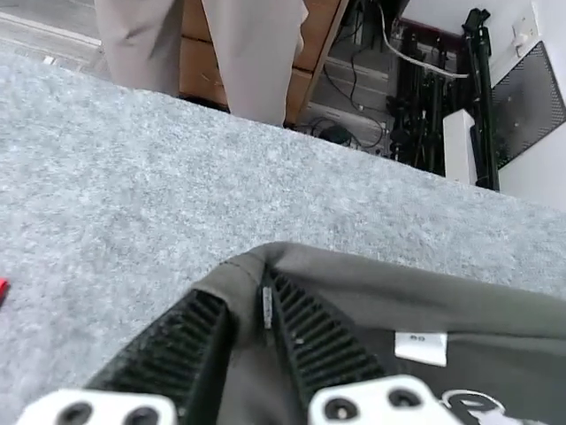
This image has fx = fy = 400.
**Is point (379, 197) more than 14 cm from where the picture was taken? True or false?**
True

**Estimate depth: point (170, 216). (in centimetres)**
About 28.5 cm

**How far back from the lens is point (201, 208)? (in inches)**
About 11.5 in

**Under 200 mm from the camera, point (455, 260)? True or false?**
False

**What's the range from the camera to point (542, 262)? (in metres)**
About 0.296 m

